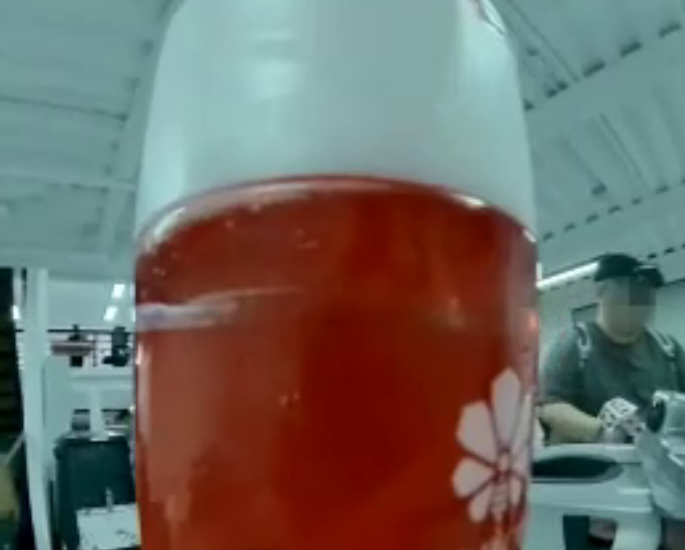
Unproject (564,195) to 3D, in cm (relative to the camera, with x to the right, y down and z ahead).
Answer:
(185.4, -74.5, 332.6)

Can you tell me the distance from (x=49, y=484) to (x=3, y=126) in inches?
97.48

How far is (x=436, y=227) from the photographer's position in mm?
64

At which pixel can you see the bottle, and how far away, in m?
(333, 490), 0.049 m

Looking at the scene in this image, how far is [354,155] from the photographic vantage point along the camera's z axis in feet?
0.215

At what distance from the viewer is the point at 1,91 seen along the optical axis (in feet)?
5.212

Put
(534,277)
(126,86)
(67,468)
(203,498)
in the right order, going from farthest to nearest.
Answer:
1. (67,468)
2. (126,86)
3. (534,277)
4. (203,498)

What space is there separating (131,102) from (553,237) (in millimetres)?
3832

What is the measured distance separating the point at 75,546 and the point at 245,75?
10.626 feet

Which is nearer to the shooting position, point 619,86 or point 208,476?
point 208,476

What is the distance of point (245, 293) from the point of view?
5.8cm

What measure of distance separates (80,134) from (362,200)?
8.324 feet

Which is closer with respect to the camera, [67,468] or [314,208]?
[314,208]

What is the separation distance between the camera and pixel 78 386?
6.626 meters

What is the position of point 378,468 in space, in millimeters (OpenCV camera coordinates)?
(5, 26, 51)

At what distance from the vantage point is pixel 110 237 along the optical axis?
2.705 metres

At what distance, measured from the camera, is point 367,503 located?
49 millimetres

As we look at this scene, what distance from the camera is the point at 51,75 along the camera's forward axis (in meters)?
1.634
